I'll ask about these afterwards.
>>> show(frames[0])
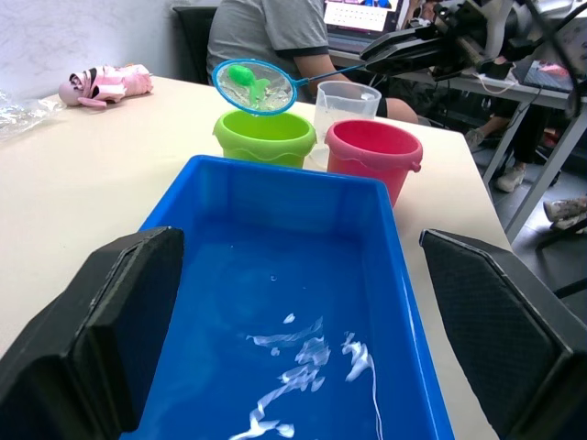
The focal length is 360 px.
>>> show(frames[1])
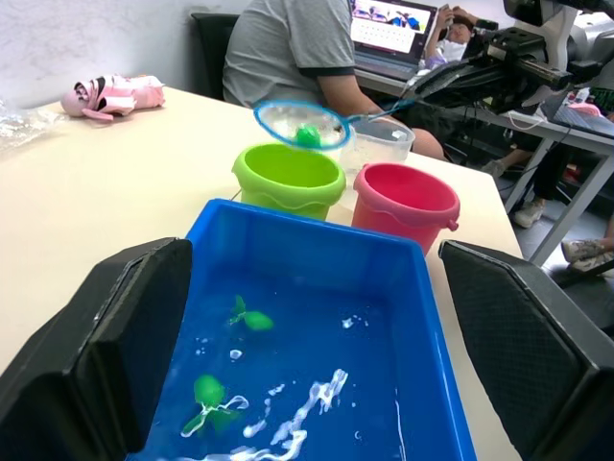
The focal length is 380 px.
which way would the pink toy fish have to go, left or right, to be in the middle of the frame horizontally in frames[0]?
right
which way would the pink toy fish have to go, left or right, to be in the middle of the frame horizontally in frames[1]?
right
